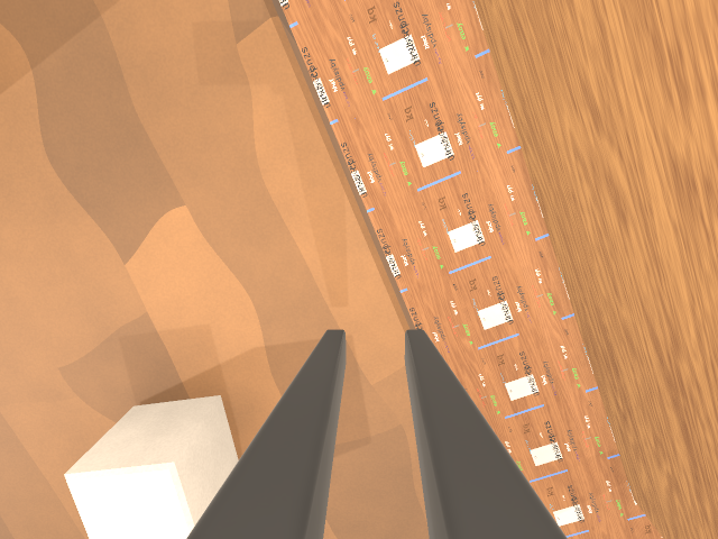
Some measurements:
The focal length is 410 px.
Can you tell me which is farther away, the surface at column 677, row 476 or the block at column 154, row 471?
surface at column 677, row 476

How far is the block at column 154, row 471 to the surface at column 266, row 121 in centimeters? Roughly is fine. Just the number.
10

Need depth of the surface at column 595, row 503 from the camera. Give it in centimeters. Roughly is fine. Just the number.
113

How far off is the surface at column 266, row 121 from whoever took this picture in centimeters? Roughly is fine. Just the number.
12

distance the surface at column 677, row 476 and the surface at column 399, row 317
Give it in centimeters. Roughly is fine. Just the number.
95

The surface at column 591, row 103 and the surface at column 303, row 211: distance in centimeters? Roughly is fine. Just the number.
60

